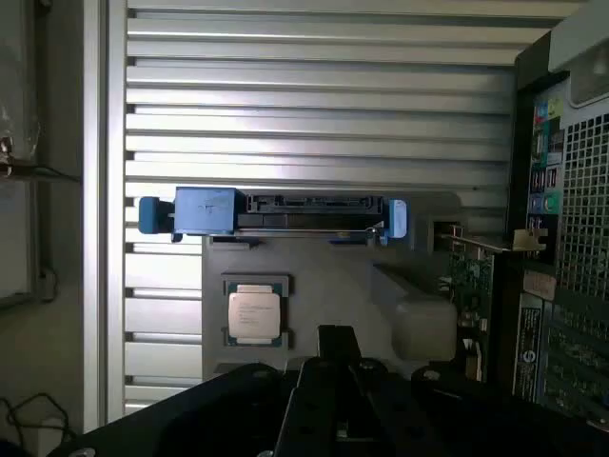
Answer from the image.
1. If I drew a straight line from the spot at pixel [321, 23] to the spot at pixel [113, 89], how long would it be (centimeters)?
It's about 18.6 cm.
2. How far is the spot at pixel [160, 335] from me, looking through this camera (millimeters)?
Around 330 mm.
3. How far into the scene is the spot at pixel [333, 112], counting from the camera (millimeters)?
Roughly 317 mm.
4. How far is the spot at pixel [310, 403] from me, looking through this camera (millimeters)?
I'd estimate 87 mm.
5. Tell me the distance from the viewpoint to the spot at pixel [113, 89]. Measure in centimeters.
It's 31.9 cm away.
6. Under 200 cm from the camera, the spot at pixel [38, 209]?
yes
